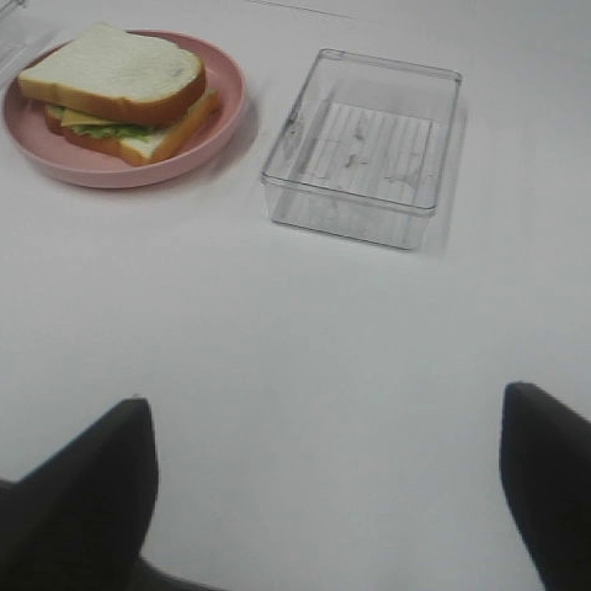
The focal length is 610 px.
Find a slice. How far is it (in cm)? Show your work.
Location: (115, 74)
Edges: (48, 56), (200, 96)
Size in the image = sqrt((200 - 48)**2 + (96 - 56)**2) = 157 px
Actual size ~ 12.9 cm
Distance = focal length * actual size / size in the image = 610 * 12.9 / 157 = 50.1 cm
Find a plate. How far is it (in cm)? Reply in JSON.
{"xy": [68, 163], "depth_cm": 50.7}
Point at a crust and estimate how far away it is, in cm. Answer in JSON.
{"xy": [164, 111], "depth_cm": 49.3}
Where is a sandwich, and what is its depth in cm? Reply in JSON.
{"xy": [126, 95], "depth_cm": 48.5}
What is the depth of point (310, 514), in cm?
34.0
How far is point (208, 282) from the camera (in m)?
0.442
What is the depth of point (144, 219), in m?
0.478
